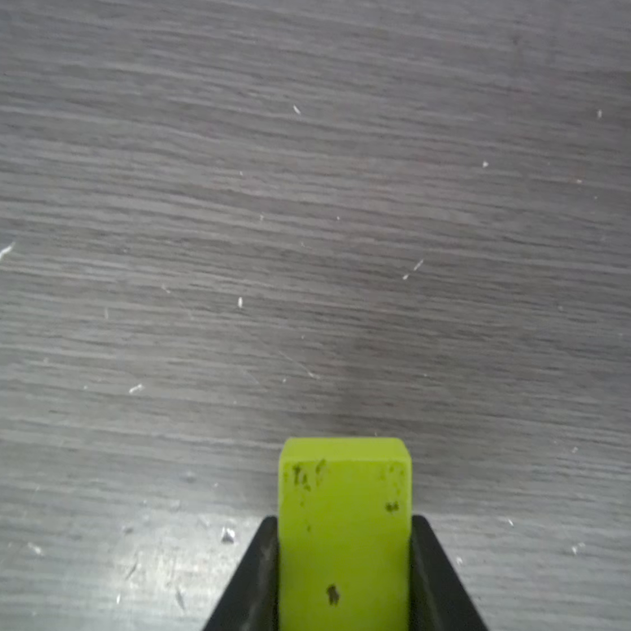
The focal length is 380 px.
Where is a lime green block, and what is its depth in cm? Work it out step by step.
Location: (344, 478)
Edges: (279, 546), (408, 546)
Size in the image = 408 - 279 = 129 px
True size ~ 2.8 cm
Distance = focal length * true size / size in the image = 380 * 2.8 / 129 = 8.2 cm
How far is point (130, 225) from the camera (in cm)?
12.3
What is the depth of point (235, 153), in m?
0.125
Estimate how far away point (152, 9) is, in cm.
12.5
